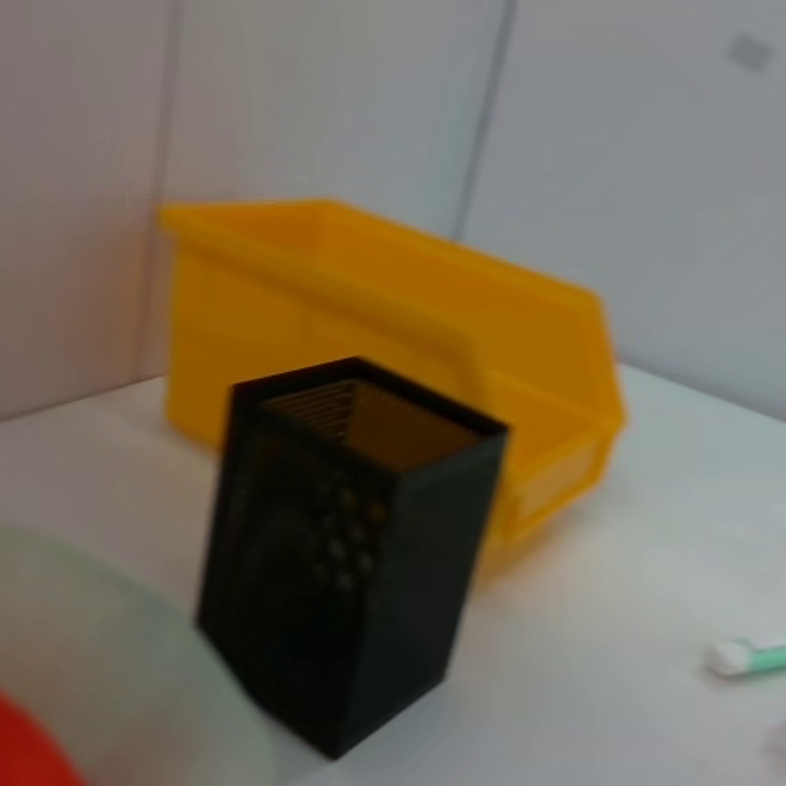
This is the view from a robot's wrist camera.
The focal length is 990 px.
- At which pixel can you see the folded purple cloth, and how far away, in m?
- I can't see the folded purple cloth here.
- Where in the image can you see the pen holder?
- x=344, y=555
